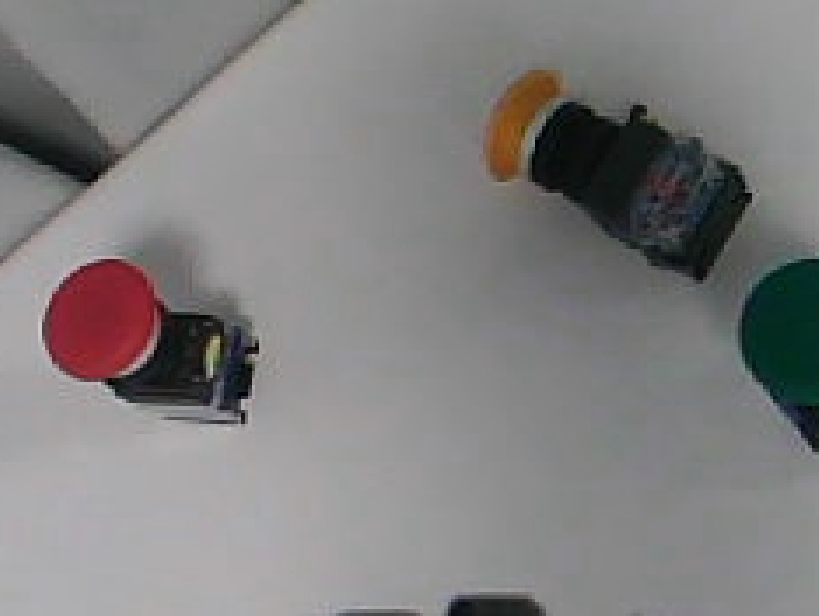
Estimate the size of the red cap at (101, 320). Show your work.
Real span ≈ 3.7 cm
Edges: (101, 260), (101, 379)
Span in the image = 379 - 260 = 119 px
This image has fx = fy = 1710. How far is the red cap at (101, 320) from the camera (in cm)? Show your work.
Distance from the camera = focal length * real span / span in the image = 1710 * 3.7 / 119 = 53.2 cm
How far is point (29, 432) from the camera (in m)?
0.61
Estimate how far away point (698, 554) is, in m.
0.51
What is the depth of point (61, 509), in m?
0.60
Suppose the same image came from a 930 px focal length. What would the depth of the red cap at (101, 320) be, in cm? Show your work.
Distance from the camera = focal length * real span / span in the image = 930 * 3.7 / 119 = 28.9 cm
